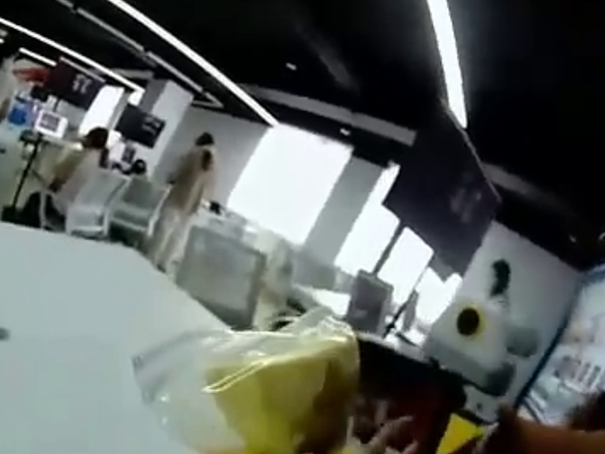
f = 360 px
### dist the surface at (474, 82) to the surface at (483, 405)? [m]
2.8

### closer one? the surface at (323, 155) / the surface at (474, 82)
surface at (474, 82)

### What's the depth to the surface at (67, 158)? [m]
2.2

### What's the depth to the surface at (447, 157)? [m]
0.9

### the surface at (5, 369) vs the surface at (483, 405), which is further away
surface at (5, 369)

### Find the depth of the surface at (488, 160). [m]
3.1

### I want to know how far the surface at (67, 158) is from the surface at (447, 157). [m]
2.5

